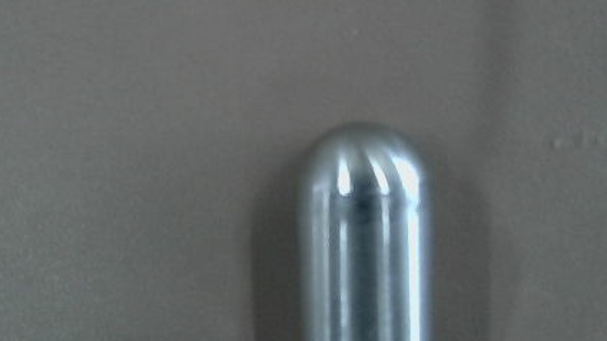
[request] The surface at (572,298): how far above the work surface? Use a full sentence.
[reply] Relative to the work surface, the height of the surface at (572,298) is 0 millimeters.
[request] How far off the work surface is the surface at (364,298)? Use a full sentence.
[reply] Measured up from the work surface, the surface at (364,298) is at 17 millimeters.
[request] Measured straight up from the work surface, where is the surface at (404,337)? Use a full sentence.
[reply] Measured up from the work surface, the surface at (404,337) is at 15 millimeters.
